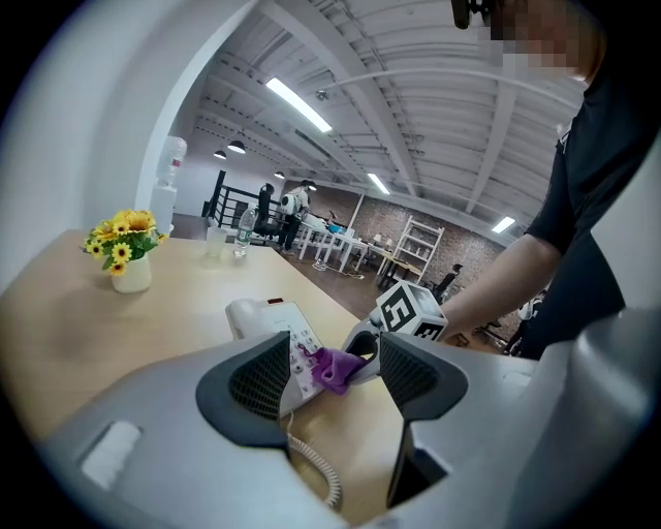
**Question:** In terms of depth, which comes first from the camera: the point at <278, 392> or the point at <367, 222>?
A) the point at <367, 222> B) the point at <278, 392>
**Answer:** B) the point at <278, 392>

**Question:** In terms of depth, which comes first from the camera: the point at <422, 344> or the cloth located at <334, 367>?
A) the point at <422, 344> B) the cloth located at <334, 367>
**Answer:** A) the point at <422, 344>

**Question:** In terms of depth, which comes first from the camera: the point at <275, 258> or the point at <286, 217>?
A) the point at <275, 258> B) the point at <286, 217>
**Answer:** A) the point at <275, 258>

